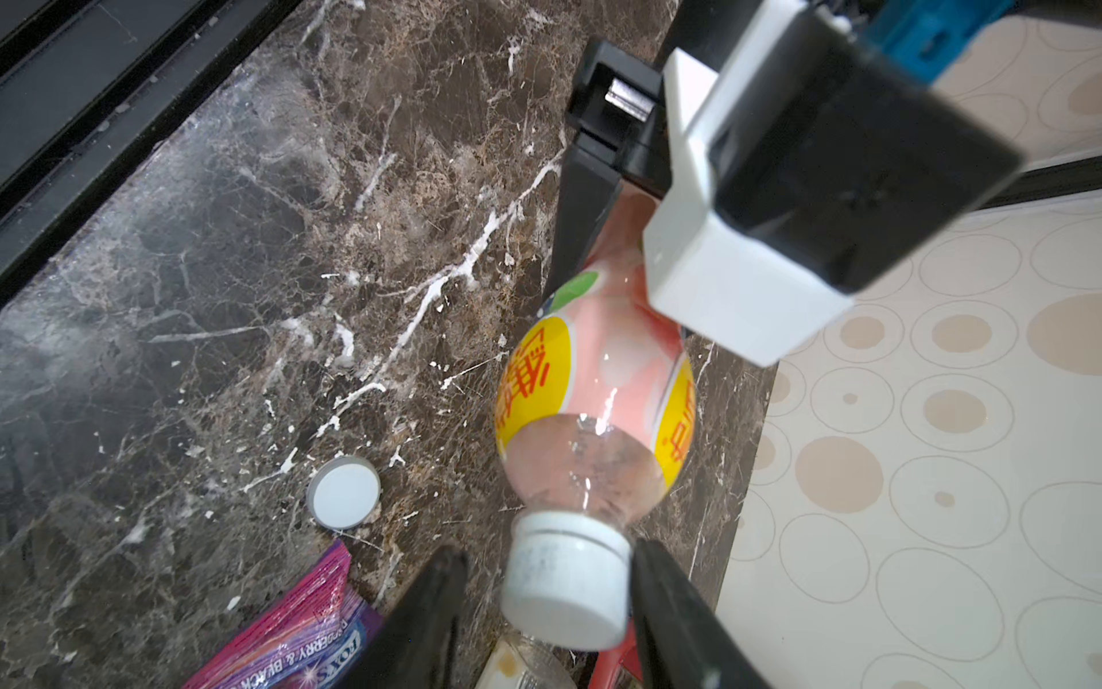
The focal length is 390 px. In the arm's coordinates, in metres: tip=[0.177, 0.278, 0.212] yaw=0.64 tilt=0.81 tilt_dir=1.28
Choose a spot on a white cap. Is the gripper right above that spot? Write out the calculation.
White cap: pixel (568, 570)
Spot straight below the gripper: (552, 563)
Error right in the picture ≈ -0.004 m
Error up in the picture ≈ 0.004 m
Picture right, in the arm's axes = (cos(yaw), sin(yaw)) = (cos(0.64), sin(0.64)) = (0.802, 0.597)
Picture up, in the arm's axes = (-sin(yaw), cos(yaw)) = (-0.597, 0.802)
Move = error right × picture right + error up × picture up = -0.004 × (0.802, 0.597) + 0.004 × (-0.597, 0.802) = (-0.006, 0.001) m
New position = tip + move = (0.177, 0.278) + (-0.006, 0.001) = (0.171, 0.279) m
Length of the move = √((-0.006)² + 0.001²) = 0.006 m
Lined up (within 0.02 m)? 0.006 < 0.02, so yes
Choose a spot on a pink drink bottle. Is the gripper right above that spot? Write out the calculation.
Pink drink bottle: pixel (594, 412)
Spot straight below the gripper: (552, 563)
Error right in the picture ≈ 0.013 m
Error up in the picture ≈ 0.034 m
Picture right, in the arm's axes = (cos(yaw), sin(yaw)) = (cos(0.64), sin(0.64)) = (0.802, 0.597)
Picture up, in the arm's axes = (-sin(yaw), cos(yaw)) = (-0.597, 0.802)
Move = error right × picture right + error up × picture up = 0.013 × (0.802, 0.597) + 0.034 × (-0.597, 0.802) = (-0.010, 0.035) m
New position = tip + move = (0.177, 0.278) + (-0.010, 0.035) = (0.167, 0.313) m
Length of the move = √((-0.010)² + 0.035²) = 0.036 m
Lined up (within 0.02 m)? 0.036 ≥ 0.02, so no
